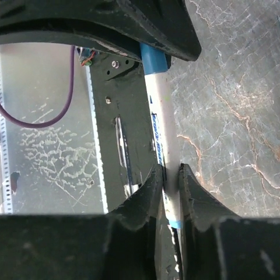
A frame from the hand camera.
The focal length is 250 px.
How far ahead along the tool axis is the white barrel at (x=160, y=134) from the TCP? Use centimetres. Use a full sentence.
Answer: Ignoring sideways offset, the white barrel at (x=160, y=134) is ahead of the fingertips along the tool axis by 0.9cm.
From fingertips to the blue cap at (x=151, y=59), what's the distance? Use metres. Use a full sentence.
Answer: The distance from the fingertips to the blue cap at (x=151, y=59) is 0.063m.
